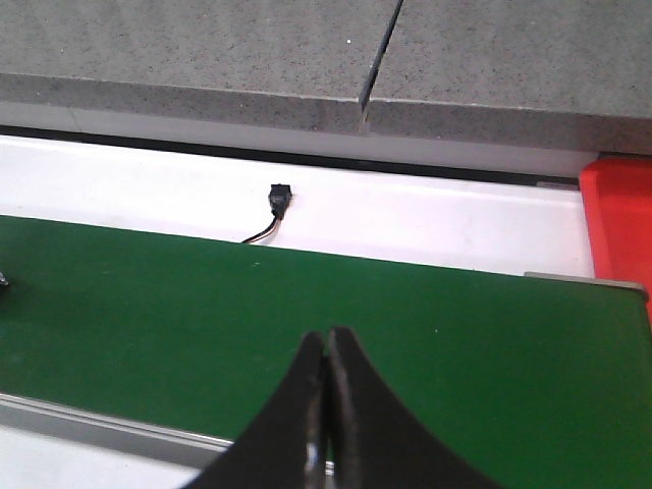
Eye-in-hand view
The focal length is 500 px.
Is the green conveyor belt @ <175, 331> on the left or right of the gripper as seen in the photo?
left
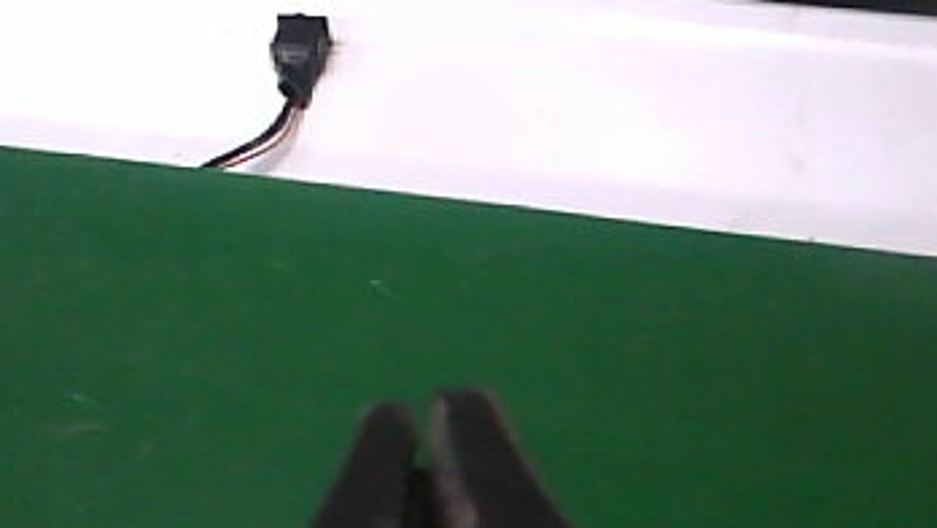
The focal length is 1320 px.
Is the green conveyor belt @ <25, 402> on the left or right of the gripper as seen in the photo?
left
